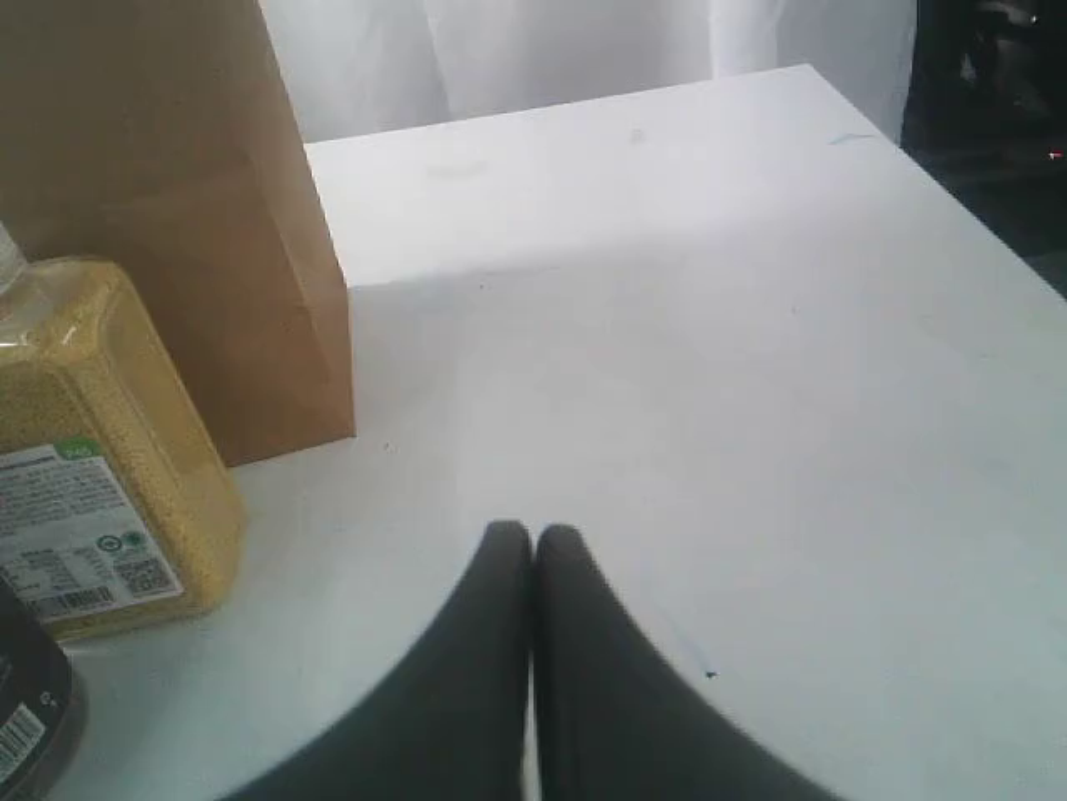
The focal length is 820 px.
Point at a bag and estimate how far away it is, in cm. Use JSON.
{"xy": [154, 151], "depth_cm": 29.1}
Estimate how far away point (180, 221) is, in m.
0.31
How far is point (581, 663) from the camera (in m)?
0.08
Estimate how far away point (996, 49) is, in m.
2.13
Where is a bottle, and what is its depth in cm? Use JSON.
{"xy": [120, 501], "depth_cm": 27.8}
